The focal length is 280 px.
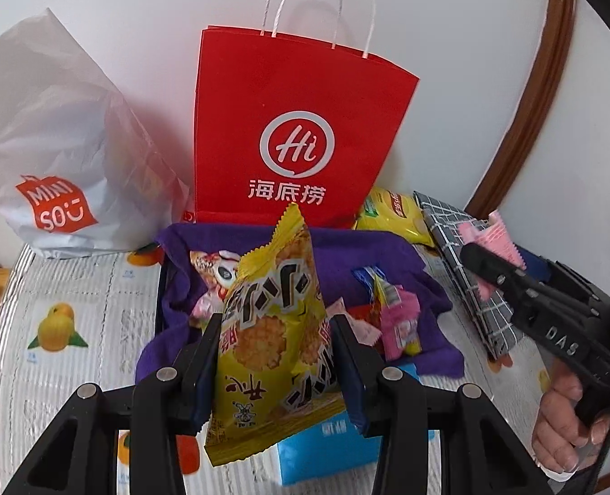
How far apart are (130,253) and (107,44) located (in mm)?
294

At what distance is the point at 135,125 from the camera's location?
249mm

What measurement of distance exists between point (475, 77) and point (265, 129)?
1.484ft

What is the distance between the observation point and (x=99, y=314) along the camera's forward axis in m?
0.244

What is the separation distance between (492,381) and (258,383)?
41.8cm

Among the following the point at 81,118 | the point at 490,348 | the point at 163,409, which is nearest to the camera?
the point at 163,409

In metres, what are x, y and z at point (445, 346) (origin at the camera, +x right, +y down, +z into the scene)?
(0.177, 0.120, 0.298)

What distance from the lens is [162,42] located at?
9.73 inches

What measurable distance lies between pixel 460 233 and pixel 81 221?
35.9 centimetres

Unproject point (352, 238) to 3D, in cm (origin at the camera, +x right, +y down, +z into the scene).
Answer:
(7.0, -1.3, 40.4)

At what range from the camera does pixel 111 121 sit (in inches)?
7.74

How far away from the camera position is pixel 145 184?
0.889 feet

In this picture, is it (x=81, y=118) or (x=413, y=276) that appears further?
(x=413, y=276)

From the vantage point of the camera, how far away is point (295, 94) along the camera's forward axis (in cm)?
24.5

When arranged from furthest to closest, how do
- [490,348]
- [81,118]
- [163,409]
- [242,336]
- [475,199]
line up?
[475,199] > [490,348] > [81,118] > [242,336] > [163,409]

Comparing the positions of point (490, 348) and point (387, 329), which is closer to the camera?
point (387, 329)

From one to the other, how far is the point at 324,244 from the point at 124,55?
39.1cm

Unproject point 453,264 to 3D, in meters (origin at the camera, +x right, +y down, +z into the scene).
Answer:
(0.252, 0.027, 0.421)

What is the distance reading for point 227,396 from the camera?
78 millimetres

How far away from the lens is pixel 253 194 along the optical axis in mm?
330

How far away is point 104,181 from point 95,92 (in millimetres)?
90

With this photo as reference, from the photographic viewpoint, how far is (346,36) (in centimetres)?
31.0

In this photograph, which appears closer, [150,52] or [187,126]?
[150,52]
